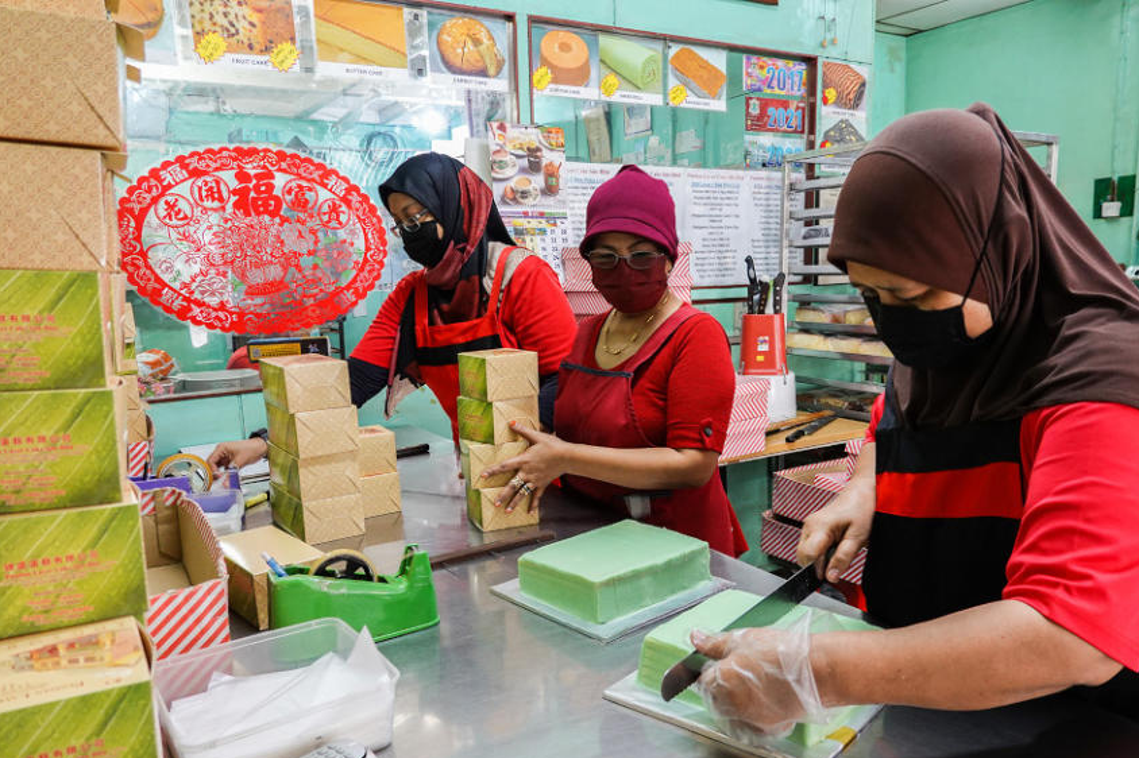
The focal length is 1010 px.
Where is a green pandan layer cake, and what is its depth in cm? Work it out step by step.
Pixel: (713, 621)
Edges: (648, 637), (869, 629)
Span in the image = √((869 - 648)² + (637 - 629)²) = 221 px
Actual span ≈ 24.7 cm
Depth = focal length × actual span / span in the image = 1010 × 24.7 / 221 = 112.9 cm
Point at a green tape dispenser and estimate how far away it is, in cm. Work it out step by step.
Pixel: (358, 594)
Edges: (271, 592), (433, 595)
Span in the image = √((433 - 271)² + (595 - 592)²) = 162 px
Actual span ≈ 20.2 cm
Depth = focal length × actual span / span in the image = 1010 × 20.2 / 162 = 125.9 cm
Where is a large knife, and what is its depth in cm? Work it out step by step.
Pixel: (745, 622)
Edges: (660, 692), (830, 553)
Span in the image = √((830 - 660)² + (692 - 553)²) = 220 px
Actual span ≈ 25.8 cm
Depth = focal length × actual span / span in the image = 1010 × 25.8 / 220 = 118.4 cm
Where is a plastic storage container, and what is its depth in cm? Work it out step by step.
Pixel: (265, 737)
Edges: (165, 734), (397, 669)
Span in the image = √((397 - 165)² + (734 - 669)²) = 241 px
Actual span ≈ 24.2 cm
Depth = focal length × actual span / span in the image = 1010 × 24.2 / 241 = 101.4 cm
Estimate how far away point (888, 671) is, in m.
0.94
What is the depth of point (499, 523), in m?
1.70
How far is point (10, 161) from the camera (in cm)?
77.2
